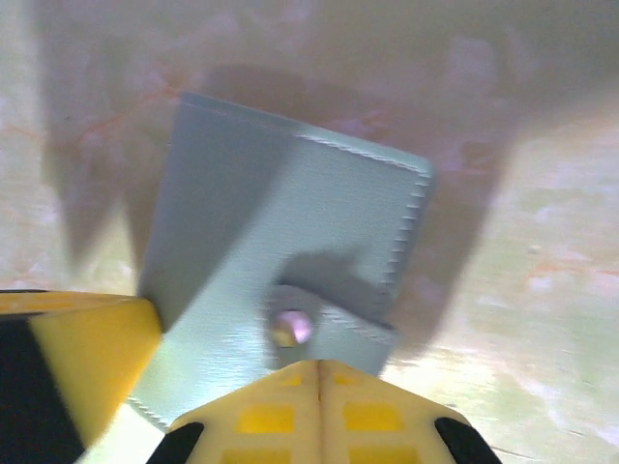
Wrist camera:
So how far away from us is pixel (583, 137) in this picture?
It's 4.0 inches away.
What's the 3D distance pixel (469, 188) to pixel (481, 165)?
Somewhere around 0.3 inches.
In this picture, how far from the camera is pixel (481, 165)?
Somewhere near 4.2 inches.
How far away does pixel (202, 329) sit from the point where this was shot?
Maybe 4.5 inches.
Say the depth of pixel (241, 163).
I'd say 4.1 inches.
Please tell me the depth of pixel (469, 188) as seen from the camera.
Depth: 4.3 inches.
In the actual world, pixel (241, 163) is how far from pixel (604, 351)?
I get 4.6 inches.
